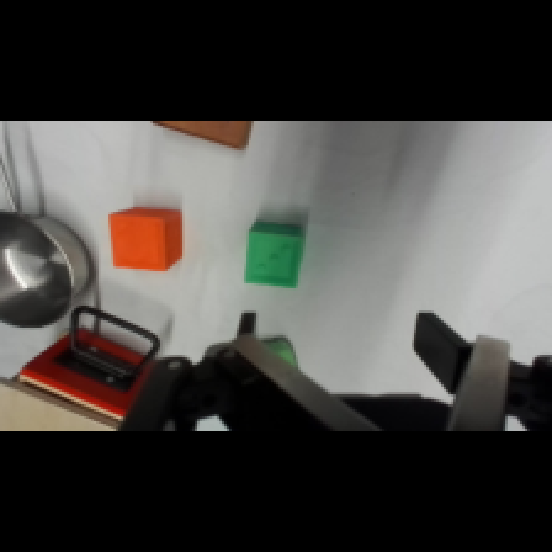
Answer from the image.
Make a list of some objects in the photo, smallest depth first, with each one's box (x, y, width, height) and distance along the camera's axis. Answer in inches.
- green object: [246, 222, 60, 66]; 11.6 in
- orange cube: [111, 207, 71, 64]; 11.8 in
- metal pot: [0, 158, 91, 170]; 14.3 in
- green object: [264, 338, 34, 29]; 14.5 in

